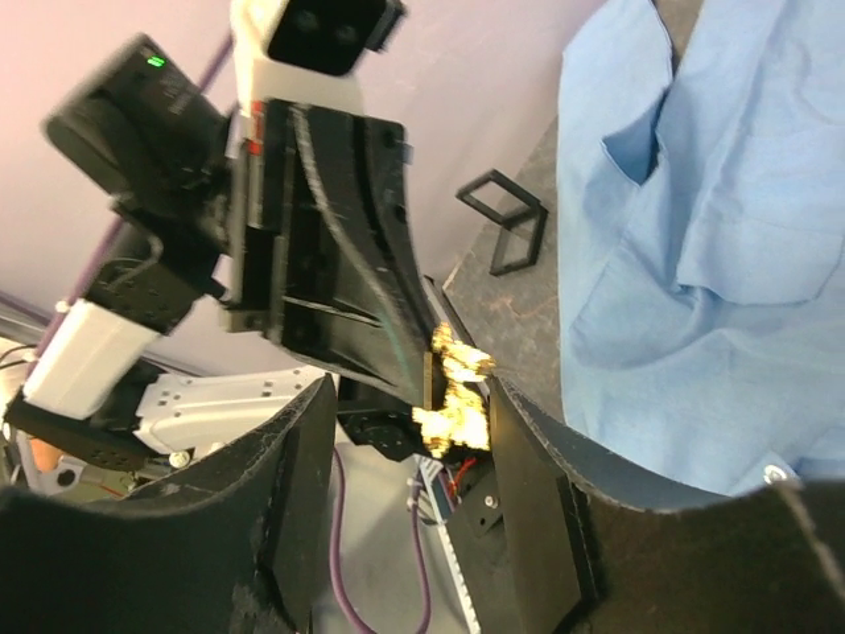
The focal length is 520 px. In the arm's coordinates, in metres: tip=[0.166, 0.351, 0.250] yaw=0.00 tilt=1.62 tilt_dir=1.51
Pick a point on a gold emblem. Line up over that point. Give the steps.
Gold emblem: pixel (452, 388)
Going straight down, the gripper lands at: (807, 558)
Offset right in the picture ≈ -0.011 m
Offset up in the picture ≈ 0.018 m
Picture right, in the arm's axes = (cos(yaw), sin(yaw)) = (cos(0.00), sin(0.00)) = (1.000, 0.000)
Picture up, in the arm's axes = (-sin(yaw), cos(yaw)) = (0.000, 1.000)
Move = offset right × picture right + offset up × picture up = -0.011 × (1.000, 0.000) + 0.018 × (0.000, 1.000) = (-0.011, 0.018) m
Goal = tip + move = (0.166, 0.351) + (-0.011, 0.018) = (0.155, 0.369) m
Length of the move = √((-0.011)² + 0.018²) = 0.021 m
Lined up already (within 0.02 m)? 0.021 ≥ 0.02, so no
